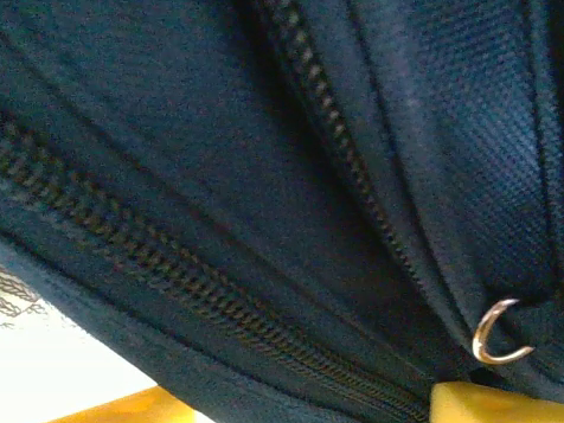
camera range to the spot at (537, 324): 0.071 meters.
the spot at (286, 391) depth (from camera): 0.082 meters.
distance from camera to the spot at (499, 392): 0.077 meters.
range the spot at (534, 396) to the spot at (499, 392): 0.009 meters.
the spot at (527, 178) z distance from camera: 0.058 meters.
